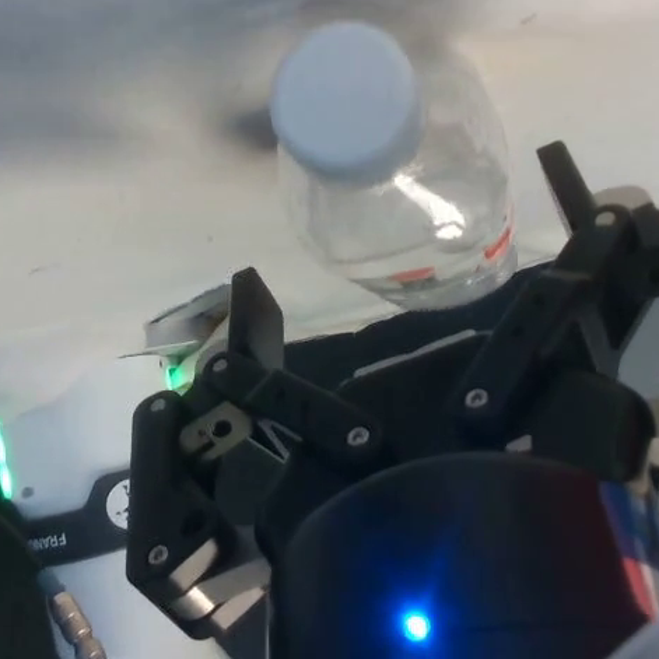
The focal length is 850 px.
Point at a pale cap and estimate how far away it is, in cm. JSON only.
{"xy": [347, 98], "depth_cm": 17.7}
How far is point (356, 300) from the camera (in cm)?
80.6
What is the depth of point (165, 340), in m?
0.659
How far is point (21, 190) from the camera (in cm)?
28.4
